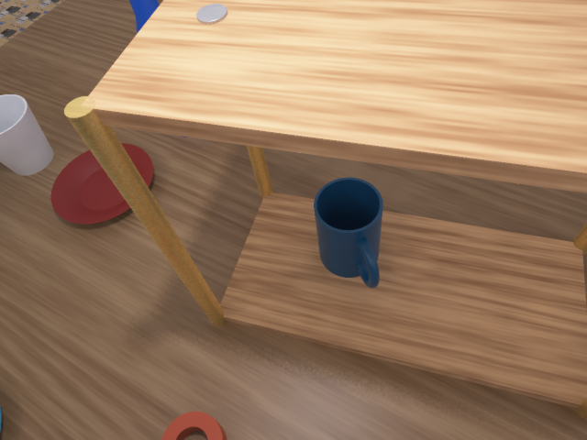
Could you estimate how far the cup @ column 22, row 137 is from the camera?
about 0.602 m

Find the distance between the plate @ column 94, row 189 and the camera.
about 0.618 m

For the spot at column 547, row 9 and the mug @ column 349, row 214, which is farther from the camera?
the mug @ column 349, row 214

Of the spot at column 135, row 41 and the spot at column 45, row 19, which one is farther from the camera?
the spot at column 45, row 19

